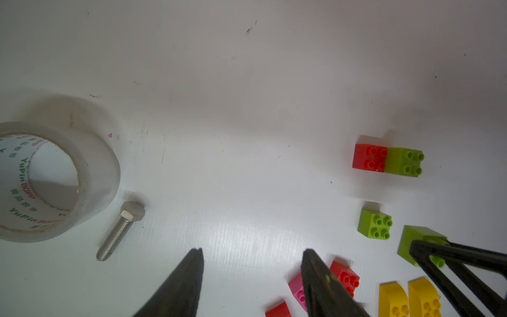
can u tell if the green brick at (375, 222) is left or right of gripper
Right

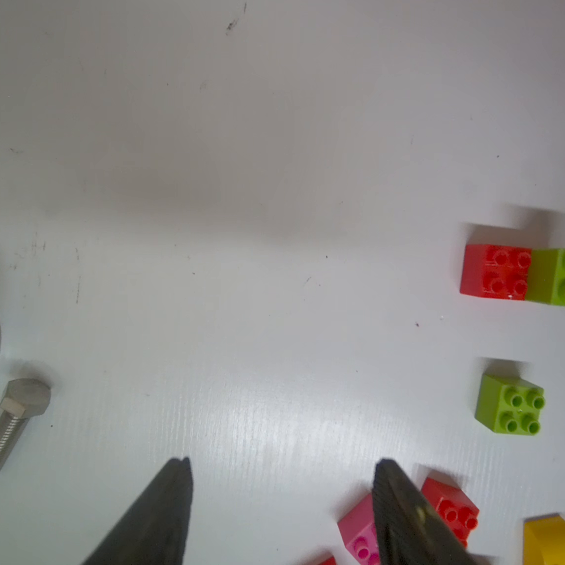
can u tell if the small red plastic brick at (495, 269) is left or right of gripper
Right

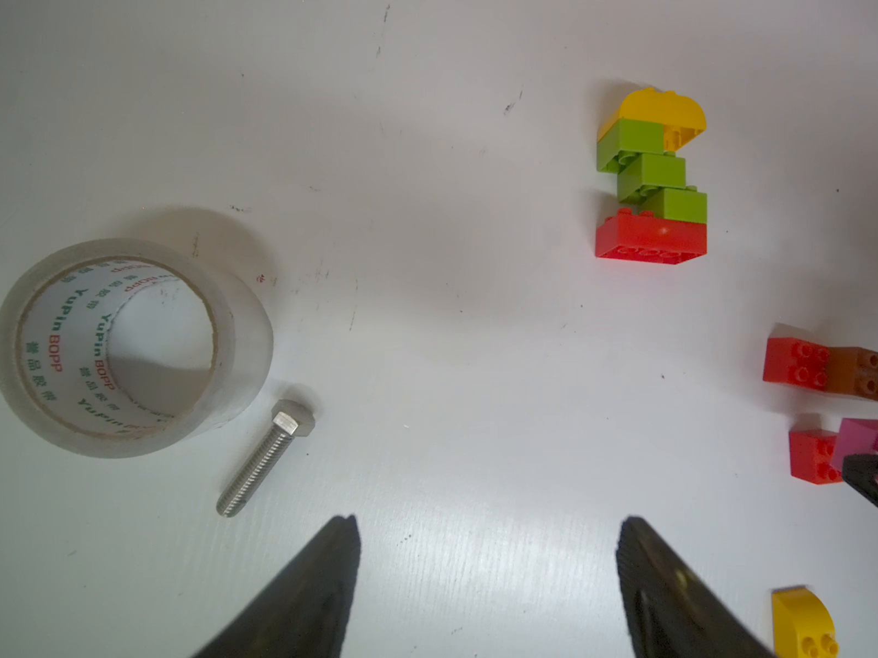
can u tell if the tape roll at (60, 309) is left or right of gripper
Left

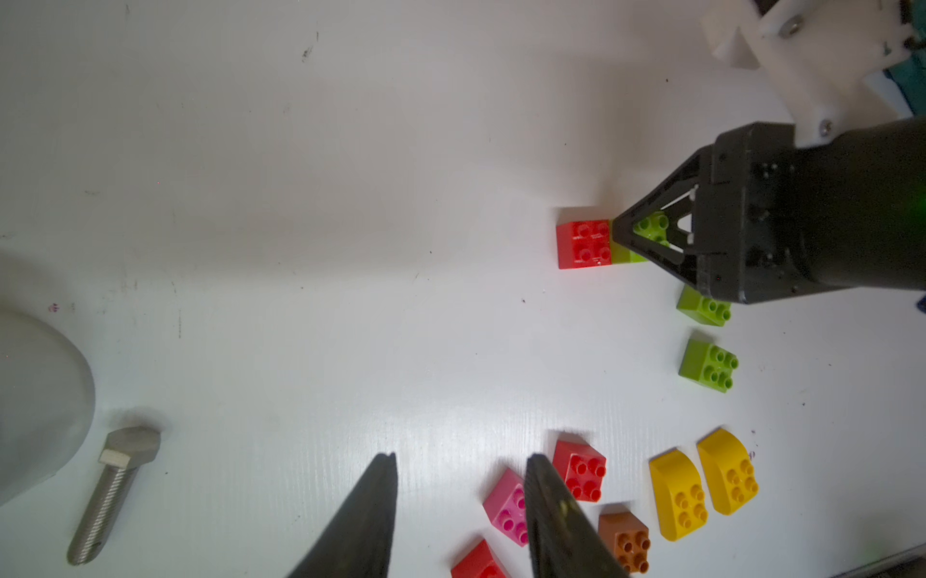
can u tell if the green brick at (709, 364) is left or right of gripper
Right

